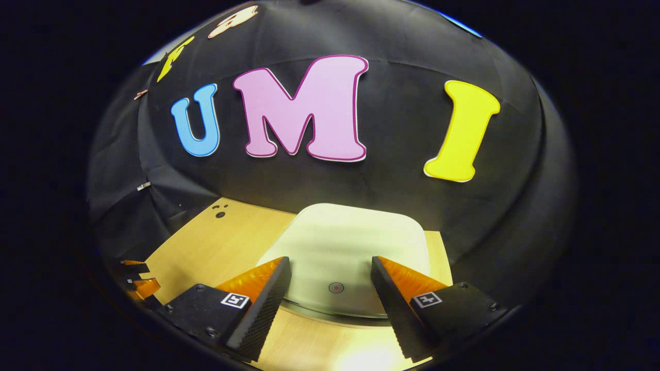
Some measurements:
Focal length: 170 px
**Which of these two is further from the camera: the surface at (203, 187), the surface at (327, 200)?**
the surface at (203, 187)

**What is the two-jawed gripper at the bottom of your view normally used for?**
It is used for grasping and holding objects so they can be picked up and moved.

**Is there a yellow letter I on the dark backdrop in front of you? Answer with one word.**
Yes

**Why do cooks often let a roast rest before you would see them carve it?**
Resting lets the juices settle back through the meat, so less is lost when it is cut.

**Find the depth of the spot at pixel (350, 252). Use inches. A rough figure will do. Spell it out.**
seven inches

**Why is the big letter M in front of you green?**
The big letter M is actually pink or light purple, not green.

